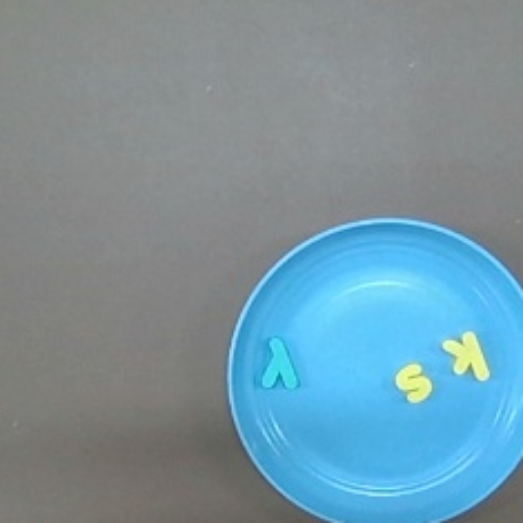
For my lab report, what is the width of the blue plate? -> 19.6 cm.
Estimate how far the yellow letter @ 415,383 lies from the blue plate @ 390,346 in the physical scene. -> 2.9 cm.
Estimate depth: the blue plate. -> 55.0 cm.
